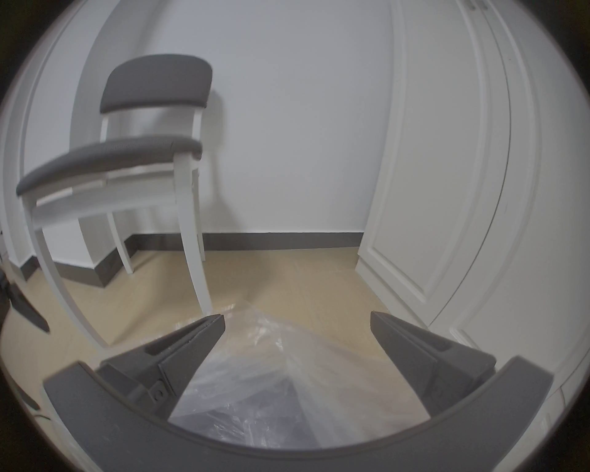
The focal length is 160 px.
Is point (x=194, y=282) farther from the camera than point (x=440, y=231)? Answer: no
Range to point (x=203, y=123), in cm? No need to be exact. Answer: 48 centimeters
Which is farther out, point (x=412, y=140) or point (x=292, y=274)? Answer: point (x=292, y=274)
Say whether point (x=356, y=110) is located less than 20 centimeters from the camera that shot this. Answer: no
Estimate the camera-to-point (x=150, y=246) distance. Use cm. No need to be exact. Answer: 61 centimeters
